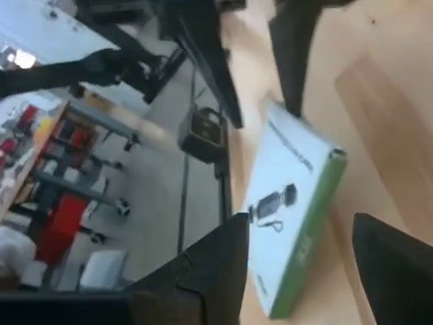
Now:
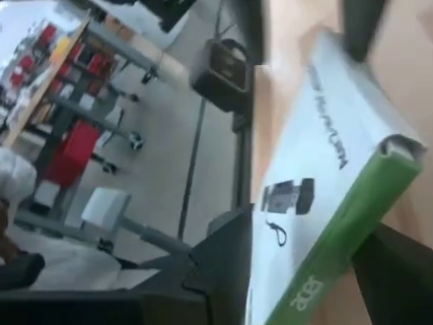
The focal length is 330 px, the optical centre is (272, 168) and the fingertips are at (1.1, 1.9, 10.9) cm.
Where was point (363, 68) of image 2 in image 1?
[302, 120]
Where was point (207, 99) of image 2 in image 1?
[191, 155]
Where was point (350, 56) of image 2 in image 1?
[292, 114]
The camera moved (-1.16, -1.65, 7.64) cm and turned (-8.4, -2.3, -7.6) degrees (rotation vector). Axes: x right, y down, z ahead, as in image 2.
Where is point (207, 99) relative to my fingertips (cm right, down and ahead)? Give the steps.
In image 1: (191, 155)
Lens distortion: small
Corrected for the turn = (191, 155) rotated by (8.4, 2.3, 7.6) degrees = (209, 96)
Shift in y = 96 − 99 = -3 px, too small to triangulate
Estimated depth ≈ 28.1 cm
Right of the camera = (x − centre x) × depth ÷ focal length = (207 − 272) × 28.1 ÷ 330 = -5.5 cm
Down from the camera = (y − centre y) × depth ÷ focal length = (99 − 168) × 28.1 ÷ 330 = -5.9 cm
Offset = (right, down, depth) − fingertips = (-5.5, -5.9, 28.1) − (1.1, 1.9, 10.9) = (-6.6, -7.8, 17.2) cm
Between the fingers? no
